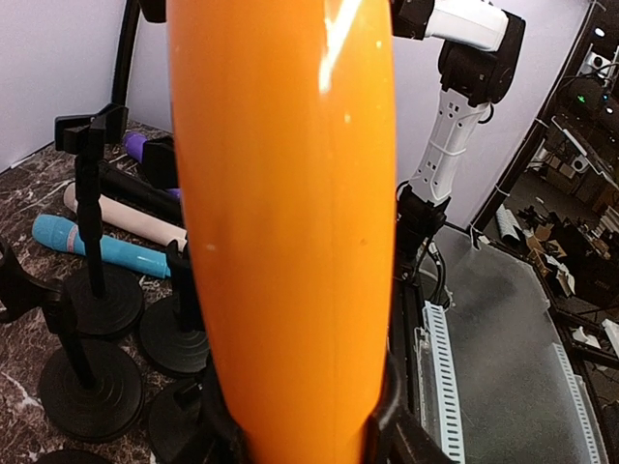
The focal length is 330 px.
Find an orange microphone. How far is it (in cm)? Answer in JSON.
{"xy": [282, 84], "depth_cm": 4.3}
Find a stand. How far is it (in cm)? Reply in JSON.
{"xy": [91, 391], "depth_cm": 24.5}
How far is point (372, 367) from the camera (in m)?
0.06
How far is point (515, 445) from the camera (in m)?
0.35
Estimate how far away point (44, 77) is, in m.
0.47
